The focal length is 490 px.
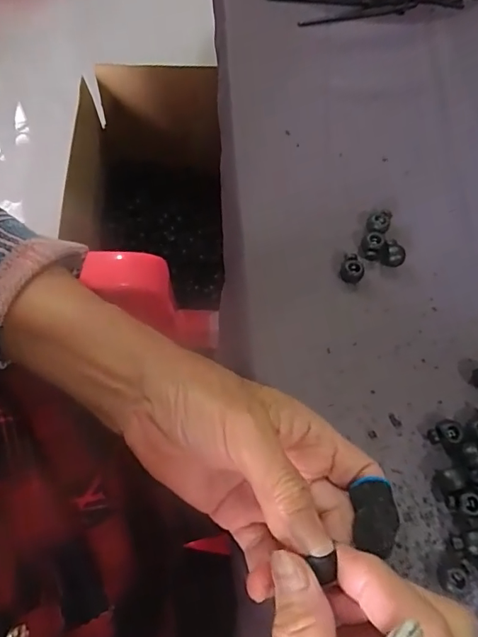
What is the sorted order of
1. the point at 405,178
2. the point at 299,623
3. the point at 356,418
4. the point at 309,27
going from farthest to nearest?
the point at 309,27, the point at 405,178, the point at 356,418, the point at 299,623

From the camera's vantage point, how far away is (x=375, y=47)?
414 mm

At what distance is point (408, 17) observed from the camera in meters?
0.429

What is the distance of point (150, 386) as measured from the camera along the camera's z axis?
0.231 metres

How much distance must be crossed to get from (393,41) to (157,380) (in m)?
0.375

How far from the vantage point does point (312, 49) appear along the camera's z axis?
40.3cm

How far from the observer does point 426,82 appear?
40.8 cm

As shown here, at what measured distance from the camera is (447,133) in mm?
396

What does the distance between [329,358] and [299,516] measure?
0.134 metres

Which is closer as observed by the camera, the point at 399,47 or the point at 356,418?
the point at 356,418

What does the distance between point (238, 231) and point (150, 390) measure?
0.181m

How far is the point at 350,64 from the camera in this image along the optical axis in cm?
40.4

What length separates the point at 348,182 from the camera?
1.212 feet

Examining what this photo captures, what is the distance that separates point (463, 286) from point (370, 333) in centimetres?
8.0

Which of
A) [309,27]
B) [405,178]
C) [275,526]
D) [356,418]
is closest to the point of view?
[275,526]

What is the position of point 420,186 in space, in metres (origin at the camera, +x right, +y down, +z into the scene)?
(0.138, -0.103, 0.376)

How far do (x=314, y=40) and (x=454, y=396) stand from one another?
310mm

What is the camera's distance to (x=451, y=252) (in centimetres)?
35.6

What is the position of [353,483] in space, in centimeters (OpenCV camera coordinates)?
(5.4, 7.8, 24.1)

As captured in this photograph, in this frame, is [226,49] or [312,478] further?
[226,49]

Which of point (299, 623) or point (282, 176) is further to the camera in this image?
point (282, 176)

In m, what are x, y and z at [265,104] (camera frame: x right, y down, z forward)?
(0.021, -0.177, 0.389)

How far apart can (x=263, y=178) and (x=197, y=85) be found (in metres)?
0.411
